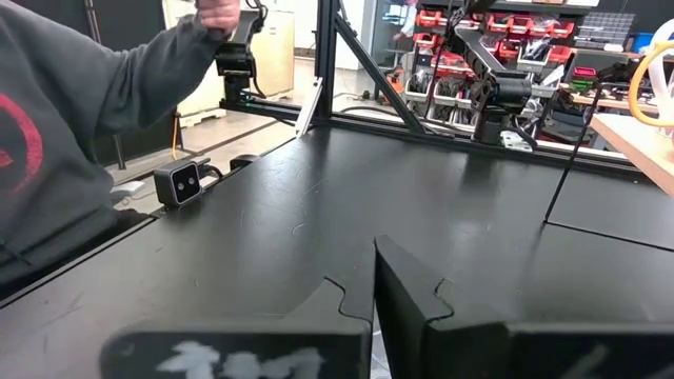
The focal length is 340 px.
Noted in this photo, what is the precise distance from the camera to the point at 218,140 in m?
2.863

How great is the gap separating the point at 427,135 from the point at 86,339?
65.1 cm

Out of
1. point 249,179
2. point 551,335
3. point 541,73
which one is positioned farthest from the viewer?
point 541,73

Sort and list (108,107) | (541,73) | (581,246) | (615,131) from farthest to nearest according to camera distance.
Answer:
(541,73) > (108,107) > (581,246) > (615,131)

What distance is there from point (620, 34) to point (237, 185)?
3.915 m

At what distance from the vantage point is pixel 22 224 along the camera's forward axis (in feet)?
1.470

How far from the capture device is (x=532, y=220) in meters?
0.456

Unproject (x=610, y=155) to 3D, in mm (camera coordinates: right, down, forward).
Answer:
(563, -73, 696)

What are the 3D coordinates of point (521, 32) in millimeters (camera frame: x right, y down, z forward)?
(1122, -964, 2056)

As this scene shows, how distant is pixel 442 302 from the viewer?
0.226ft

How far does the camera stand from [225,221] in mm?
403

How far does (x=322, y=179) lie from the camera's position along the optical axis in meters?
0.527

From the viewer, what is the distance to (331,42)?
2.348 ft

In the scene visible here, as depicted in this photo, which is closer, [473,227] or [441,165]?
[473,227]

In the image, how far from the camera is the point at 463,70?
2.159 metres

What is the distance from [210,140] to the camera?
2.851 m

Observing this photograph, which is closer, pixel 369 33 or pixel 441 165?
pixel 441 165

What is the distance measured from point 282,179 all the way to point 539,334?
49.2 centimetres

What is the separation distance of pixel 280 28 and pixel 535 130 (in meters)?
2.628

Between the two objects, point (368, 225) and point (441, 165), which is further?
point (441, 165)

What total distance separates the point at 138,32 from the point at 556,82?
268.1 centimetres

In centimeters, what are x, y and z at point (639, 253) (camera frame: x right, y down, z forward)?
(35.9, 7.4, 40.0)

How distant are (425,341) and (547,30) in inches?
98.51
